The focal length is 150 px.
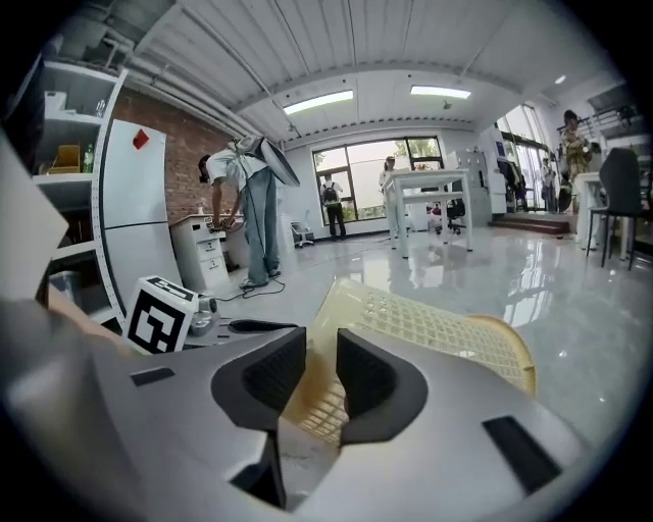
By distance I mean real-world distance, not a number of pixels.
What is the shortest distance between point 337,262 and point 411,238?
165.1 cm

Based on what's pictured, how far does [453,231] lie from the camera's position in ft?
7.74

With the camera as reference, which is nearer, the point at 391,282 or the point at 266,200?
the point at 391,282

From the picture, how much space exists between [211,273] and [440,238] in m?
3.10

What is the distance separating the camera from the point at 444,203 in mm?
1514

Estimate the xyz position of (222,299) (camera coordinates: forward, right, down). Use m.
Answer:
(1.010, -0.756, 0.327)

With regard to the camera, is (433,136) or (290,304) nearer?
(290,304)

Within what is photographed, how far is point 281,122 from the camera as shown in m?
2.74

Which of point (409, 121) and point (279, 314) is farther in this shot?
point (409, 121)

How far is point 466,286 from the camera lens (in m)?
0.63

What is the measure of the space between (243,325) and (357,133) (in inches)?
179.23

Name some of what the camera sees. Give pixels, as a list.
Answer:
- mesh wall [439, 331]

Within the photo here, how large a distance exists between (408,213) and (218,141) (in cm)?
432.9

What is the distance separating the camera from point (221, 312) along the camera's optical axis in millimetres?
806

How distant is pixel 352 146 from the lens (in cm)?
367.3

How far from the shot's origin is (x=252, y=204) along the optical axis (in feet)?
3.50

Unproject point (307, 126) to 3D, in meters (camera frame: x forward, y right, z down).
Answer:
(3.092, -0.402, -3.128)

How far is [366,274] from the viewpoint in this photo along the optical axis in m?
1.11
